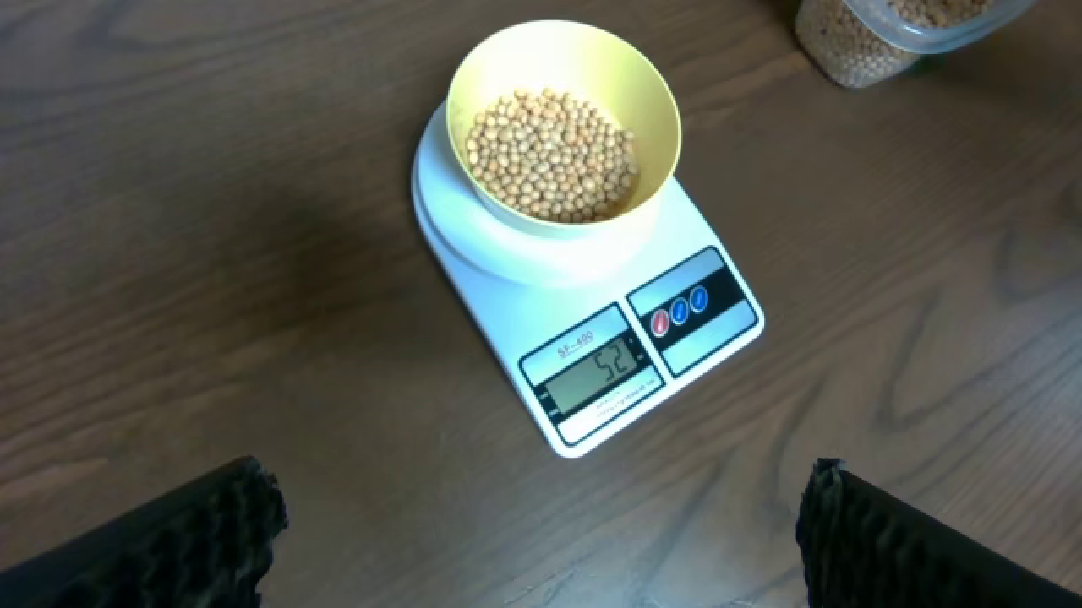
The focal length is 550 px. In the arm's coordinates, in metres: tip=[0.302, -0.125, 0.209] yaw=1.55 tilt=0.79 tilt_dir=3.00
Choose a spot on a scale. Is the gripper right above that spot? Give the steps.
Scale: pixel (614, 311)
Going straight down, the gripper lands at: (494, 494)
Error right in the picture ~ 0.063 m
Error up in the picture ~ 0.099 m
Picture right, in the arm's axes = (cos(yaw), sin(yaw)) = (cos(1.55), sin(1.55)) = (0.021, 1.000)
Picture up, in the arm's axes = (-sin(yaw), cos(yaw)) = (-1.000, 0.021)
Move = error right * picture right + error up * picture up = 0.063 * (0.021, 1.000) + 0.099 * (-1.000, 0.021) = (-0.098, 0.065) m
Target = tip + move = (0.302, -0.125) + (-0.098, 0.065) = (0.204, -0.060) m
Length of the move = sqrt((-0.098)**2 + 0.065**2) = 0.118 m
Lined up (within 0.02 m)? 0.118 >= 0.02, so no
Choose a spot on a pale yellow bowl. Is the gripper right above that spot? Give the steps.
Pale yellow bowl: pixel (565, 56)
Going straight down, the gripper lands at: (494, 494)
Error right in the picture ~ 0.026 m
Error up in the picture ~ 0.230 m
Picture right, in the arm's axes = (cos(yaw), sin(yaw)) = (cos(1.55), sin(1.55)) = (0.021, 1.000)
Picture up, in the arm's axes = (-sin(yaw), cos(yaw)) = (-1.000, 0.021)
Move = error right * picture right + error up * picture up = 0.026 * (0.021, 1.000) + 0.230 * (-1.000, 0.021) = (-0.229, 0.031) m
Target = tip + move = (0.302, -0.125) + (-0.229, 0.031) = (0.073, -0.094) m
Length of the move = sqrt((-0.229)**2 + 0.031**2) = 0.231 m
Lined up (within 0.02 m)? 0.231 >= 0.02, so no
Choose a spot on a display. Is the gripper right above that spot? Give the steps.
Display: pixel (606, 363)
Going straight down, the gripper lands at: (494, 494)
Error right in the picture ~ 0.059 m
Error up in the picture ~ 0.070 m
Picture right, in the arm's axes = (cos(yaw), sin(yaw)) = (cos(1.55), sin(1.55)) = (0.021, 1.000)
Picture up, in the arm's axes = (-sin(yaw), cos(yaw)) = (-1.000, 0.021)
Move = error right * picture right + error up * picture up = 0.059 * (0.021, 1.000) + 0.070 * (-1.000, 0.021) = (-0.069, 0.060) m
Target = tip + move = (0.302, -0.125) + (-0.069, 0.060) = (0.233, -0.065) m
Length of the move = sqrt((-0.069)**2 + 0.060**2) = 0.091 m
Lined up (within 0.02 m)? 0.091 >= 0.02, so no
